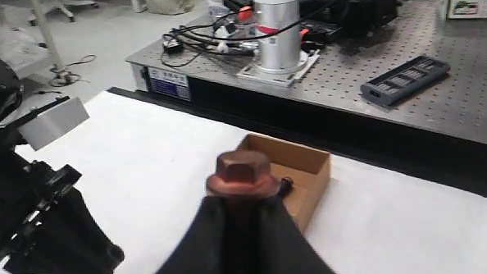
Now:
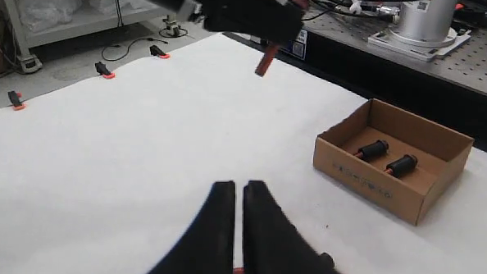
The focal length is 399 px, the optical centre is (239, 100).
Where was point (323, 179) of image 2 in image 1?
hidden
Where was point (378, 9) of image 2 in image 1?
[241, 45]
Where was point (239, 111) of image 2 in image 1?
[135, 172]
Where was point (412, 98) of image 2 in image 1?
[284, 119]
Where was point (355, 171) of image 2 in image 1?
hidden
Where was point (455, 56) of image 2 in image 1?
[309, 76]
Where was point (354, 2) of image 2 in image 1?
[220, 42]
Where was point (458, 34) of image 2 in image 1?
[309, 56]
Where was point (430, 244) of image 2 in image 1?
hidden
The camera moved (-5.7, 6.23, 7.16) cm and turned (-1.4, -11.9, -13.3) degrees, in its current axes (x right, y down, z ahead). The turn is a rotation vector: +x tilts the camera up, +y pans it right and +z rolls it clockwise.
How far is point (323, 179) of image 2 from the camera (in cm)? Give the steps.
In image 1: hidden, so can't triangulate
Estimated depth ~ 53.3 cm
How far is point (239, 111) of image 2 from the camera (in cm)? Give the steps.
In image 1: (135, 172)
Lens distortion: small
Without the rotation = (135, 172) rotated by (1.4, 11.9, 13.3) degrees = (208, 144)
Disparity in y = 144 - 111 = 33 px
Pixels from centre = 144 - 100 = 44 px
Depth = (focal length * move down - pixels from centre * move ahead) / disparity = (399 * 6.23 - 44 * 7.16) / 33 = (2485.77 - 315.04) / 33 = 2170.73 / 33 = 65.8 cm
